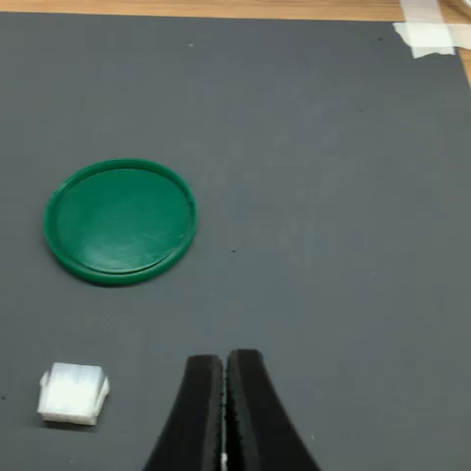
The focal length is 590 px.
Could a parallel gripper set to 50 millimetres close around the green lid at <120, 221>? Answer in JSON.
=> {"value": false}
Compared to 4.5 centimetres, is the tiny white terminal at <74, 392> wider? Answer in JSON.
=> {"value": false}
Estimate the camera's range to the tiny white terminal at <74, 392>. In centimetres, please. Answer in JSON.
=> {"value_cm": 26.6}
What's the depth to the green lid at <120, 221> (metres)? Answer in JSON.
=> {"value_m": 0.337}
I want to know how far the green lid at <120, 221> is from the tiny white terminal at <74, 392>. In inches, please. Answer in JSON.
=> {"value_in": 4.2}
